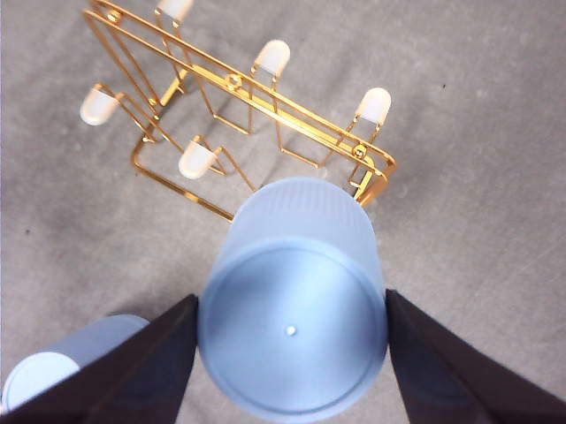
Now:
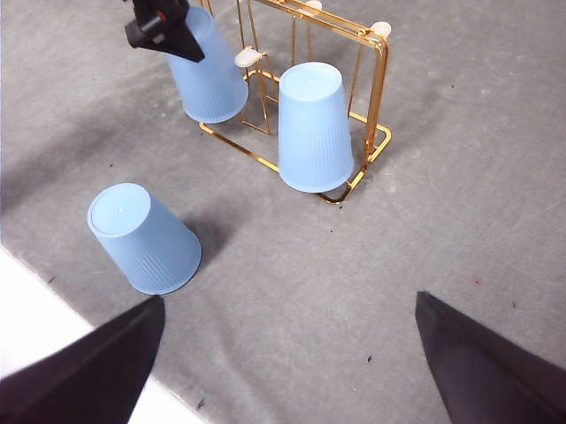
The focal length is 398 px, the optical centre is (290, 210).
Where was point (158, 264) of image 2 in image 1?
hidden
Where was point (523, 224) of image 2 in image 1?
[515, 278]
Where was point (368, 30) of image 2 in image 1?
[367, 146]
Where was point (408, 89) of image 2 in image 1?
[390, 92]
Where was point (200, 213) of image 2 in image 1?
[158, 293]
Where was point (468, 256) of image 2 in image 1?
[459, 322]
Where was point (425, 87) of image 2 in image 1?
[412, 89]
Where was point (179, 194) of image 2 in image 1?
[126, 269]
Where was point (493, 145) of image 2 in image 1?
[488, 174]
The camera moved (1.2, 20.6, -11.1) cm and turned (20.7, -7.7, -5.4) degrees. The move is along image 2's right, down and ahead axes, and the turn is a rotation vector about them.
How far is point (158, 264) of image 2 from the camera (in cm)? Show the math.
Match in image 1: hidden, so can't triangulate
Depth ≈ 38.3 cm
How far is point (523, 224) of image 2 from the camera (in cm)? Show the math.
Match in image 1: (515, 278)
Lens distortion: small
Corrected for the turn = (515, 278) rotated by (-20.7, 7.7, 5.4) degrees = (621, 492)
Parallax in y = 492 - 224 = 268 px
Pixels from centre = 492 - 210 = 282 px
Depth = (focal length · move down - pixels from centre · move ahead) / parallax = (398 · 20.6 - 282 · (-11.1)) / 268 = (8198.8 - (-3130.2)) / 268 = 11329 / 268 = 42.3 cm
